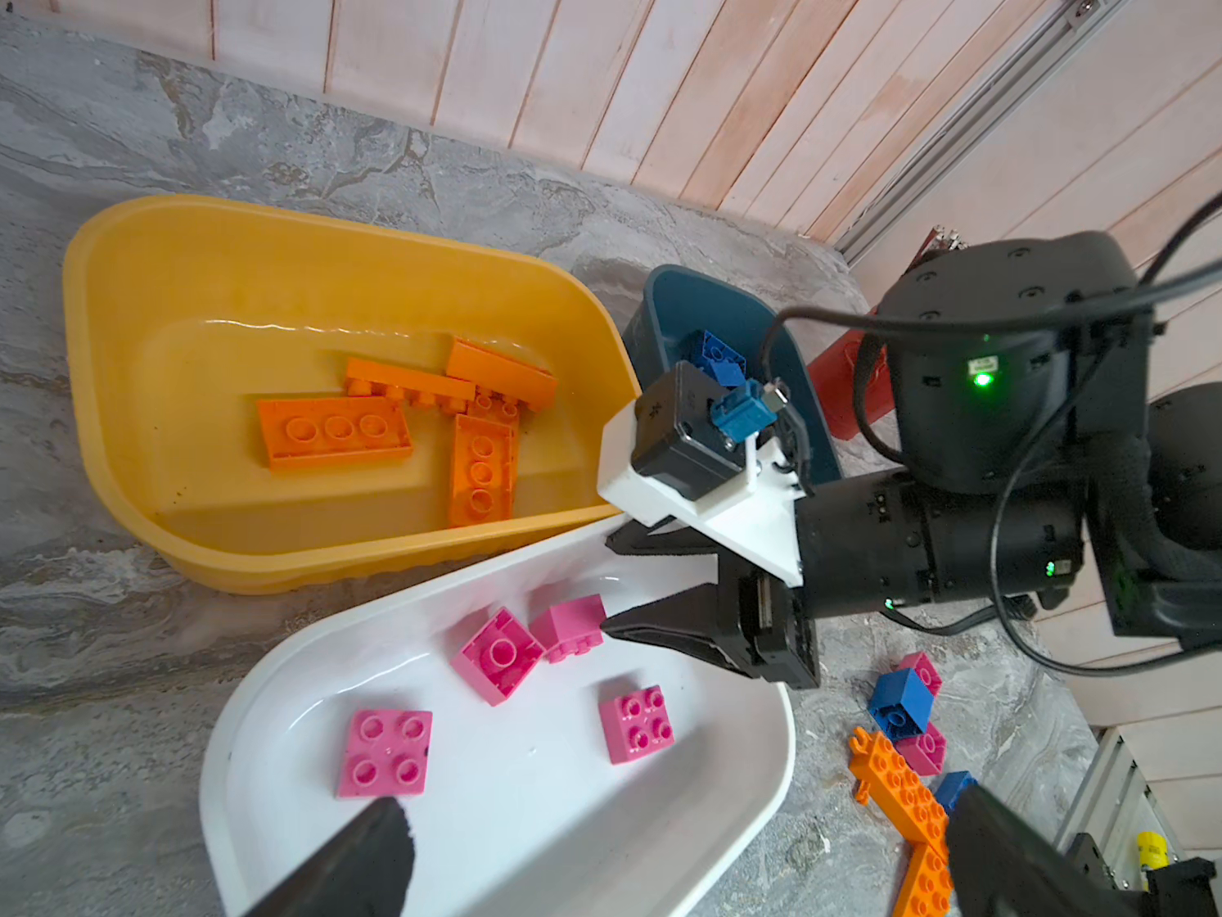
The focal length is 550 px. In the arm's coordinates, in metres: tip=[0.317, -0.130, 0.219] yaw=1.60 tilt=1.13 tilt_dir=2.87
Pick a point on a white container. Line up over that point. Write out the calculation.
White container: pixel (570, 851)
Going straight down, the gripper lands at: (418, 864)
Offset right in the picture ≈ 0.070 m
Offset up in the picture ≈ 0.006 m
Picture right, in the arm's axes = (cos(yaw), sin(yaw)) = (cos(1.60), sin(1.60)) = (-0.029, 1.000)
Picture up, in the arm's axes = (-sin(yaw), cos(yaw)) = (-1.000, -0.029)
Move = offset right · picture right + offset up · picture up = 0.070 · (-0.029, 1.000) + 0.006 · (-1.000, -0.029) = (-0.008, 0.070) m
Goal = tip + move = (0.317, -0.130) + (-0.008, 0.070) = (0.309, -0.060) m
Length of the move = √((-0.008)² + 0.070²) = 0.070 m
Lined up to begin with (within 0.02 m)? 0.070 ≥ 0.02, so no
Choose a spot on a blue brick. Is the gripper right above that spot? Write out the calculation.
Blue brick: pixel (903, 697)
Going straight down, the gripper lands at: (418, 864)
Offset right in the picture ≈ 0.329 m
Offset up in the picture ≈ 0.106 m
Picture right, in the arm's axes = (cos(yaw), sin(yaw)) = (cos(1.60), sin(1.60)) = (-0.029, 1.000)
Picture up, in the arm's axes = (-sin(yaw), cos(yaw)) = (-1.000, -0.029)
Move = offset right · picture right + offset up · picture up = 0.329 · (-0.029, 1.000) + 0.106 · (-1.000, -0.029) = (-0.116, 0.326) m
Goal = tip + move = (0.317, -0.130) + (-0.116, 0.326) = (0.201, 0.196) m
Length of the move = √((-0.116)² + 0.326²) = 0.346 m
Lined up (within 0.02 m)? 0.346 ≥ 0.02, so no
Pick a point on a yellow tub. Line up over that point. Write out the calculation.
Yellow tub: pixel (227, 301)
Going straight down, the gripper lands at: (418, 864)
Offset right in the picture ≈ -0.148 m
Offset up in the picture ≈ 0.221 m
Picture right, in the arm's axes = (cos(yaw), sin(yaw)) = (cos(1.60), sin(1.60)) = (-0.029, 1.000)
Picture up, in the arm's axes = (-sin(yaw), cos(yaw)) = (-1.000, -0.029)
Move = offset right · picture right + offset up · picture up = -0.148 · (-0.029, 1.000) + 0.221 · (-1.000, -0.029) = (-0.217, -0.154) m
Goal = tip + move = (0.317, -0.130) + (-0.217, -0.154) = (0.100, -0.284) m
Length of the move = √((-0.217)² + (-0.154)²) = 0.266 m
Lined up to begin with (within 0.02 m)? 0.266 ≥ 0.02, so no
